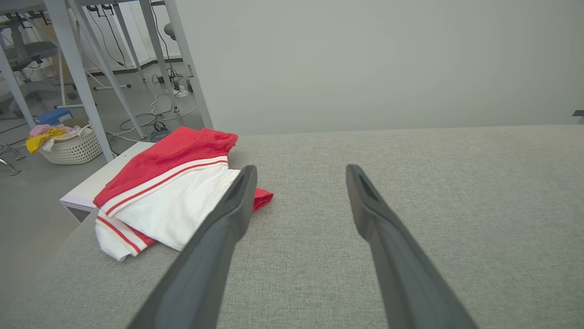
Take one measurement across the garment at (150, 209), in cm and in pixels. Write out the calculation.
Actual span ≈ 20.9 cm
Edge pixels: (109, 254), (223, 133)
Apparent span = √((223 − 109)² + (254 − 133)²) = 166 px
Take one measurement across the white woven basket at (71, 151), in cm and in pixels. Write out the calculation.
Actual span ≈ 11.9 cm
Edge pixels: (68, 141), (75, 164)
Apparent span = √((75 − 68)² + (164 − 141)²) = 24 px
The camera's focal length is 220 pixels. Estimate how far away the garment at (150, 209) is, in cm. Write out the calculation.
Distance from the camera = focal length × actual span / apparent span = 220 × 20.9 / 166 = 27.7 cm
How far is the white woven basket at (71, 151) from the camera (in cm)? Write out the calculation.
Distance from the camera = focal length × actual span / apparent span = 220 × 11.9 / 24 = 109.1 cm
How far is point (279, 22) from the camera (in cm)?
54.0
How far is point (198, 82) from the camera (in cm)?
65.7
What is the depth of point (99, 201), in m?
0.245
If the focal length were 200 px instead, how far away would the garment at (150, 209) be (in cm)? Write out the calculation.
Distance from the camera = focal length × actual span / apparent span = 200 × 20.9 / 166 = 25.2 cm
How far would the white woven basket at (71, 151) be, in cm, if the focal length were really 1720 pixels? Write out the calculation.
Distance from the camera = focal length × actual span / apparent span = 1720 × 11.9 / 24 = 852.8 cm
